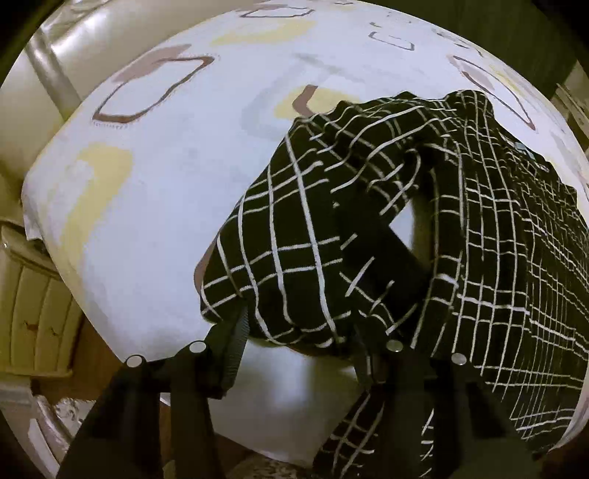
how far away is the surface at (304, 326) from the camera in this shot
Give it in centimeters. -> About 9.3 centimeters from the camera.
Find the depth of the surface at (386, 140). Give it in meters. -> Somewhere near 0.140 meters.
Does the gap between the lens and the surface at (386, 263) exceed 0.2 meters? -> No.
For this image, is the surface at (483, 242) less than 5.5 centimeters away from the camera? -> No.
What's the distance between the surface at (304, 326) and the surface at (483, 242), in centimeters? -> About 15.3 centimeters.
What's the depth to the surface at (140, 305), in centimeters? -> Estimated at 13.0 centimeters.
